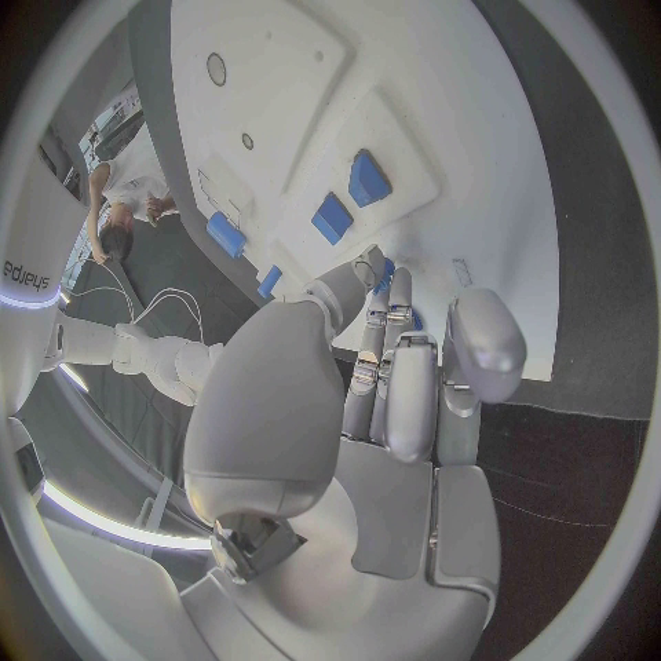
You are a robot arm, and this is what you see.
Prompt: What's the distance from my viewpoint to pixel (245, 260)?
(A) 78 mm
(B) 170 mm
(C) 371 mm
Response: C

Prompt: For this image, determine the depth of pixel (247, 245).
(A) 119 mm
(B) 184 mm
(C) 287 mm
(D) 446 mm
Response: C

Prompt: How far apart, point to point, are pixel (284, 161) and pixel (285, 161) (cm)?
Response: 0.2 cm

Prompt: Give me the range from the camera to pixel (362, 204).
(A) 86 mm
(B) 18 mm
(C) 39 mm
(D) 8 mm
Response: A

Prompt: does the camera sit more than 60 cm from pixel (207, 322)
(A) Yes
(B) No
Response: A

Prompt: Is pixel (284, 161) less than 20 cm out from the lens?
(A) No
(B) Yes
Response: B

